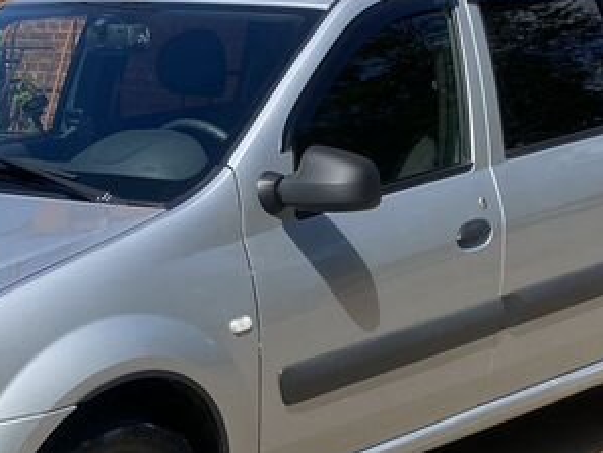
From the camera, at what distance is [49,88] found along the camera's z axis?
4883mm

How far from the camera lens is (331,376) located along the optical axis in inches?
177

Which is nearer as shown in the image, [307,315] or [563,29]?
[307,315]

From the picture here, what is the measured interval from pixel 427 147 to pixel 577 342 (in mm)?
972

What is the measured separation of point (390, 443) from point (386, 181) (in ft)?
2.42

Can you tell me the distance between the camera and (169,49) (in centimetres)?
480

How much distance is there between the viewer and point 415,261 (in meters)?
4.72

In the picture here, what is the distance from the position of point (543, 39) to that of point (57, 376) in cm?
235

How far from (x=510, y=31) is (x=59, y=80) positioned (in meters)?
1.42

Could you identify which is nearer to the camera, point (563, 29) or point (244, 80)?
point (244, 80)

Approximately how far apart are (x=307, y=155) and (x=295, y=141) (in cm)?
19

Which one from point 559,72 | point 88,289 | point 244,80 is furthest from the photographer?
point 559,72

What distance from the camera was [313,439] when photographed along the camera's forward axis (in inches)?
177

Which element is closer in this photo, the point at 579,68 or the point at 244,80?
the point at 244,80

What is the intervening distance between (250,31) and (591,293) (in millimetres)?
1491

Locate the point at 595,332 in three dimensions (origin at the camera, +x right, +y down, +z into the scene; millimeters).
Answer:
(943, 341, 5576)

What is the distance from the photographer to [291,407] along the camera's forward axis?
173 inches

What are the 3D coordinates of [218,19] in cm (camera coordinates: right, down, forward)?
(-24, -59, 482)

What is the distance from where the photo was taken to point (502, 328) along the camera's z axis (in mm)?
5079

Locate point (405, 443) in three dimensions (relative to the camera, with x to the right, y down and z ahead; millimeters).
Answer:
(292, 616, 4849)

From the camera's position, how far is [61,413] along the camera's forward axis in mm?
3720

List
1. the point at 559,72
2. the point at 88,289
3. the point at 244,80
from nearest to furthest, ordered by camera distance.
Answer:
1. the point at 88,289
2. the point at 244,80
3. the point at 559,72

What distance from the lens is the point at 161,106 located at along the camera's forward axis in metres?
4.63
